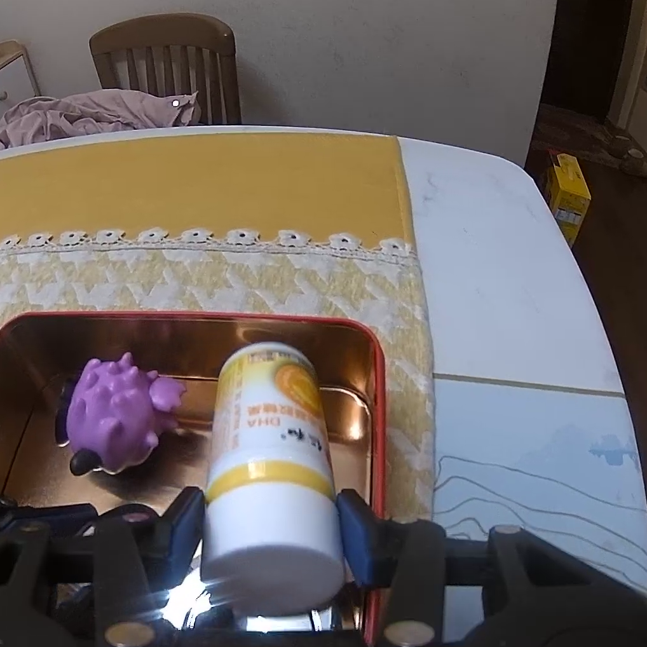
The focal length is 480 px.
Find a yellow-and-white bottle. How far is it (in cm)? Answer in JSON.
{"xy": [272, 538], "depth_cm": 11.5}
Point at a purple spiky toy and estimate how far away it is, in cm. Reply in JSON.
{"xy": [121, 409], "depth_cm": 18.9}
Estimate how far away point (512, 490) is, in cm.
20.9
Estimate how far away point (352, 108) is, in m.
0.981
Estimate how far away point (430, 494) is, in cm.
20.9
